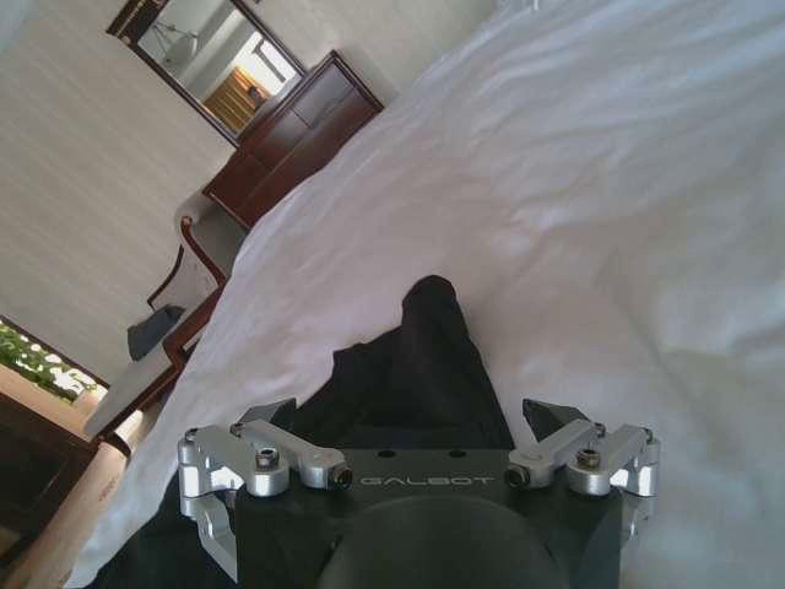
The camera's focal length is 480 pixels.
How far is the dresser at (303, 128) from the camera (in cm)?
280.5
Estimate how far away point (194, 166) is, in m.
3.18
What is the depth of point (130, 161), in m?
3.14
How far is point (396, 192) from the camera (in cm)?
65.1
